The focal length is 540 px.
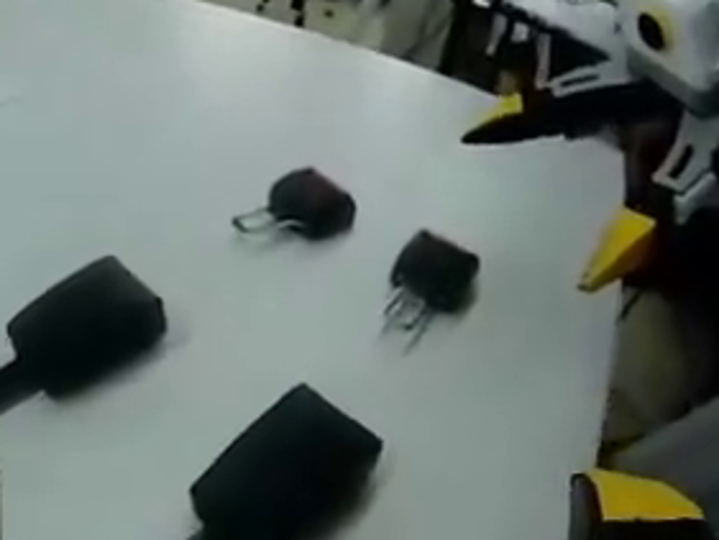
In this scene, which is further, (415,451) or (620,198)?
(620,198)

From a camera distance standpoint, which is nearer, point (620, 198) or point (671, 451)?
point (671, 451)

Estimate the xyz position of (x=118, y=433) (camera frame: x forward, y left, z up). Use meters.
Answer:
(0.231, 0.111, -0.081)

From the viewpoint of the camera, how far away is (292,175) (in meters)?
0.385

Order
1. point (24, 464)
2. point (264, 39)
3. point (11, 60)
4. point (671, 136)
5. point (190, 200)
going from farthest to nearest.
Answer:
point (264, 39) > point (11, 60) > point (190, 200) > point (671, 136) > point (24, 464)

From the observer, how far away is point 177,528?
205 mm

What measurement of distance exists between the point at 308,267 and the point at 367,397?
106 millimetres

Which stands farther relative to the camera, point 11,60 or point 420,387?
point 11,60

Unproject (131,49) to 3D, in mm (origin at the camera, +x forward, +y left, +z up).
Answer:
(592, 281, 274)

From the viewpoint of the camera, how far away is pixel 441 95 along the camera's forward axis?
658 millimetres

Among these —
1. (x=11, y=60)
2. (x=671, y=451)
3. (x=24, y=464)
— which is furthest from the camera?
(x=11, y=60)

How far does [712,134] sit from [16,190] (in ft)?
1.531

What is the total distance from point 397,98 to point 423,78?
11.4 cm

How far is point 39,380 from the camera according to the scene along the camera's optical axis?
0.226 metres

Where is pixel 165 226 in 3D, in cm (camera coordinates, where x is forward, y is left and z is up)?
(35.3, 13.3, 2.9)

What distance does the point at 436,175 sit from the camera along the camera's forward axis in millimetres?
491

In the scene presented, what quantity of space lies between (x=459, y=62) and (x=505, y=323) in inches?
32.56

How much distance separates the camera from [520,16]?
82.5 cm

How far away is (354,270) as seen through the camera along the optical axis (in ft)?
1.193

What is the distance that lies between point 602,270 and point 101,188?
0.344 metres

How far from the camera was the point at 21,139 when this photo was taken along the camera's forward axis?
39.4 cm

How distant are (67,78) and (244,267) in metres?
0.355

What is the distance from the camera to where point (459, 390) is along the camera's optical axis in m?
0.304
